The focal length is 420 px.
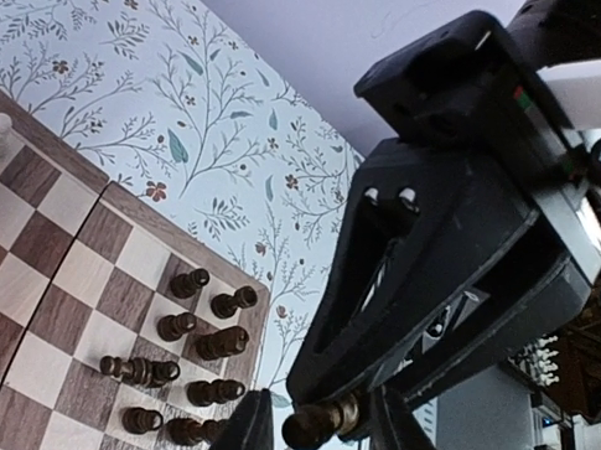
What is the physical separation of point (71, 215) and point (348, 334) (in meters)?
0.19

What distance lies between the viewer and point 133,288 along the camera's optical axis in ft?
0.78

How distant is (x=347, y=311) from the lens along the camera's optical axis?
0.12 metres

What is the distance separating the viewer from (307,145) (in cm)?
48.5

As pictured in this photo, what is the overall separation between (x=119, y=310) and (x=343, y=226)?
15.7 centimetres

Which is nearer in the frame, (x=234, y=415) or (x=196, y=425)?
(x=234, y=415)

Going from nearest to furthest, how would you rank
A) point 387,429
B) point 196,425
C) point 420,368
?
point 387,429
point 420,368
point 196,425

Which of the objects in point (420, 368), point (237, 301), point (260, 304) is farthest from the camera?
point (260, 304)

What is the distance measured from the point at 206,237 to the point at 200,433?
0.527 ft

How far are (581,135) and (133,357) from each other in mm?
232

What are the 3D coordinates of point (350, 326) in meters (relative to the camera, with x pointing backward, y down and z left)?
(-0.103, 0.025, -0.012)

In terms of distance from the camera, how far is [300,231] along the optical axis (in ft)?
1.35

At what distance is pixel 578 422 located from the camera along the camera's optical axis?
81.1 cm

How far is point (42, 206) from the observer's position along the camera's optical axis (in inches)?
8.30

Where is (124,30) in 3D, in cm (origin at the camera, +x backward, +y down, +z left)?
(-34.0, -17.6, 16.5)

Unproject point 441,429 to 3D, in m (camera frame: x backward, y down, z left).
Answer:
(-0.445, 0.246, -0.164)

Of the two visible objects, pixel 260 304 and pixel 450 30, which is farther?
pixel 260 304

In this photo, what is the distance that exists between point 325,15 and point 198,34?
0.16m

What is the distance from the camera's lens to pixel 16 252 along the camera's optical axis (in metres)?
0.19

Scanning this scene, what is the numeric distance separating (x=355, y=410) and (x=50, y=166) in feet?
0.72

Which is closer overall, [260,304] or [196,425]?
[196,425]

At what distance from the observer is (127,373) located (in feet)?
0.66

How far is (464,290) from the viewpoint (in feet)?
0.30
